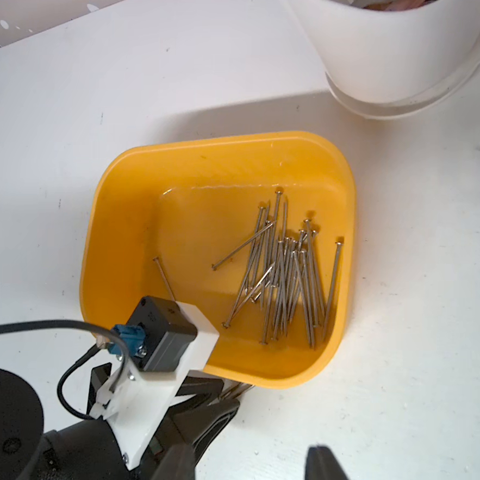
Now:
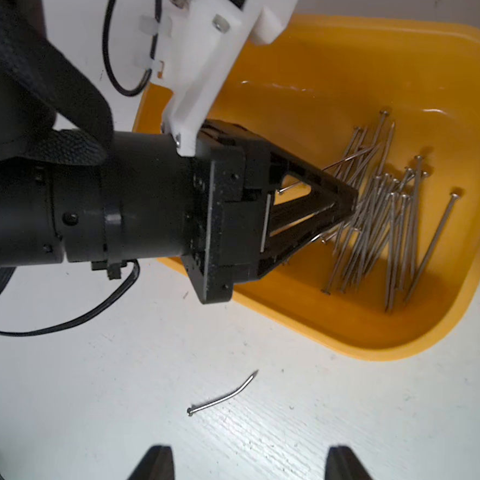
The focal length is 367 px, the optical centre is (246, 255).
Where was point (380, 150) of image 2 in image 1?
[279, 222]
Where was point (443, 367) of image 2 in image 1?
[364, 381]
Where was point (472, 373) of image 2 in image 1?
[385, 381]
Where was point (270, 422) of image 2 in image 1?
[241, 471]
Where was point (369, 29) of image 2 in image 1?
[241, 142]
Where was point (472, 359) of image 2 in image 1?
[382, 369]
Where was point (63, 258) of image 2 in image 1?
moved
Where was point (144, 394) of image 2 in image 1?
hidden
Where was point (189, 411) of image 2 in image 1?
out of view
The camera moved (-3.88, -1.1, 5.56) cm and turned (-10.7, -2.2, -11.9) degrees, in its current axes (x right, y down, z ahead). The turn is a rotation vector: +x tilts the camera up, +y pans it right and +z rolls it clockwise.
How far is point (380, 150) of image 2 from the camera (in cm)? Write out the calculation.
Match in image 1: (279, 222)
Lens distortion: small, but non-square pixels can throw off triangulation
Depth by eye ≈ 25.1 cm
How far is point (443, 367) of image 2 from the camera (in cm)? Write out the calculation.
Match in image 1: (364, 381)
Lens distortion: small, but non-square pixels can throw off triangulation
Depth by eye ≈ 22.7 cm
